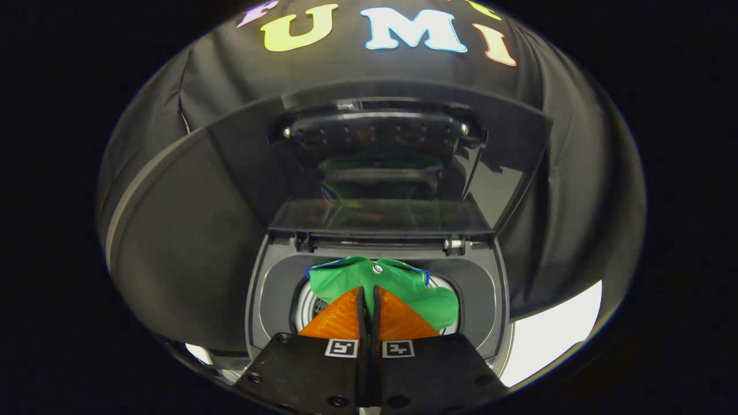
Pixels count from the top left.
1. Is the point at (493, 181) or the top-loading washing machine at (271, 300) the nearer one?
The point at (493, 181).
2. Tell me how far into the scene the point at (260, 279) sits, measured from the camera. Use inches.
8.5 in.
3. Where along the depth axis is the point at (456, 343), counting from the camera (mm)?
60 mm.
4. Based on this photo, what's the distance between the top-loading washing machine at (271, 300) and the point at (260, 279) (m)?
0.037 m.
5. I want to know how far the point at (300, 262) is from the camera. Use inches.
10.0 in.
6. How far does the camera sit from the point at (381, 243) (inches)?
10.1 in.
